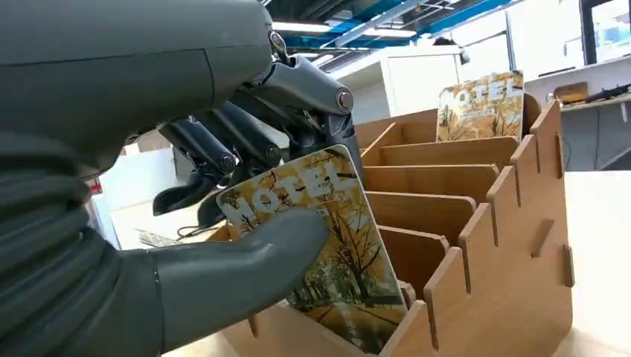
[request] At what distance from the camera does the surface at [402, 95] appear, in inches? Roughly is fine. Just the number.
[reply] 20
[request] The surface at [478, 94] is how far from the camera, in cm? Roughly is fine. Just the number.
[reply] 19
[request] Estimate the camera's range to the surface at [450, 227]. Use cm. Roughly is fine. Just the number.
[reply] 14
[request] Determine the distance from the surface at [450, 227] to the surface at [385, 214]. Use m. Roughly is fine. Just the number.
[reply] 0.04
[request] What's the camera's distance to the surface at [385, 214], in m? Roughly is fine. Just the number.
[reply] 0.17
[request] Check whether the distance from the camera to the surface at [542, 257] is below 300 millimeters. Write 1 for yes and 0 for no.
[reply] 1
